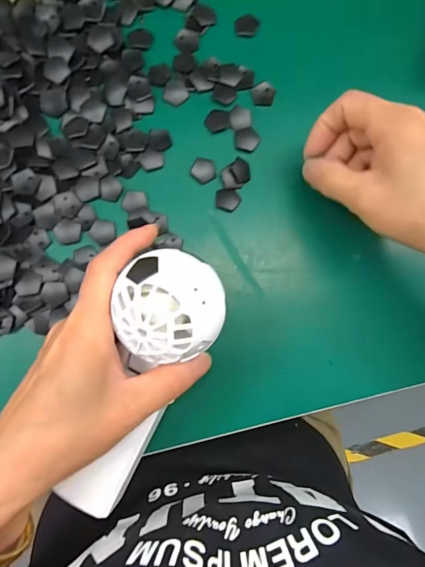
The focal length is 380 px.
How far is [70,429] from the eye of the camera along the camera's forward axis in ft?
0.591

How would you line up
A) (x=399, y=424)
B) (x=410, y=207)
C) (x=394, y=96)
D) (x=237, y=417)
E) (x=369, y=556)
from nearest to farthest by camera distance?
1. (x=369, y=556)
2. (x=410, y=207)
3. (x=237, y=417)
4. (x=394, y=96)
5. (x=399, y=424)

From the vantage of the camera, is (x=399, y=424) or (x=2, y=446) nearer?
(x=2, y=446)

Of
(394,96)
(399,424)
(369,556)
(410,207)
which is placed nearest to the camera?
(369,556)

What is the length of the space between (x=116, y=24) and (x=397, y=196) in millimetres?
242

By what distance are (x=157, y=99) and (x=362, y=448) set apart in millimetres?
1028

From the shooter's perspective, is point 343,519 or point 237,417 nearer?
point 343,519

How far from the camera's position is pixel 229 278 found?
280 mm

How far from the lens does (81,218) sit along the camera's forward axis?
0.275 meters

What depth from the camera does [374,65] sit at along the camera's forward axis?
0.311 m

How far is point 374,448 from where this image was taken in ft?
3.299

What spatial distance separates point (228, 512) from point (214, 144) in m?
0.244

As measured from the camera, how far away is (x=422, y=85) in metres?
0.310

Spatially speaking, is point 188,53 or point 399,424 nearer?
point 188,53

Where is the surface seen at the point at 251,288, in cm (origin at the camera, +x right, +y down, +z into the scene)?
(2.9, 0.4, 28.1)

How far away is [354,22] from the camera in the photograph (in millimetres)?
311

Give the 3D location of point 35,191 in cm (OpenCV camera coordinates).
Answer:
(-12.5, -6.5, 26.8)

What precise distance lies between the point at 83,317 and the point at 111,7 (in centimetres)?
24.6

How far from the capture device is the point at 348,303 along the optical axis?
0.936 feet

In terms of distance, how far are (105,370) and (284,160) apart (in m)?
0.205

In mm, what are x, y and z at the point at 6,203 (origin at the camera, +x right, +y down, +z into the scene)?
(-145, -56, 266)

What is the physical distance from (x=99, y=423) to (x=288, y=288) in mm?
162

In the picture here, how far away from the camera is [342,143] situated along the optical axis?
0.832ft
